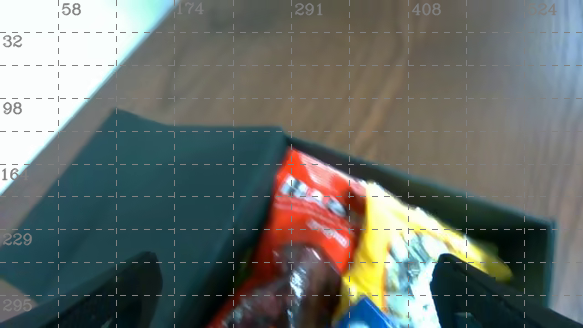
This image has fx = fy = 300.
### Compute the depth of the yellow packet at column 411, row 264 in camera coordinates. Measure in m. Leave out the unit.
0.184

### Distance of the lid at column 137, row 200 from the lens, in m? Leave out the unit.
0.281

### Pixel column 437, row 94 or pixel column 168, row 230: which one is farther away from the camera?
pixel column 437, row 94

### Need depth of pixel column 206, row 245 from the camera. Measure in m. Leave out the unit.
0.195

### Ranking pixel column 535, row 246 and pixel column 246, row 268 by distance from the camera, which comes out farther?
pixel column 246, row 268

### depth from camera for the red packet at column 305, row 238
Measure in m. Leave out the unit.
0.196

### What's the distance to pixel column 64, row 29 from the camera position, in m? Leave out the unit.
0.340

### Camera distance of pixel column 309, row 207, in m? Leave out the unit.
0.213

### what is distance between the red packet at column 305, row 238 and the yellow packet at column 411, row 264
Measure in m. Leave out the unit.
0.068

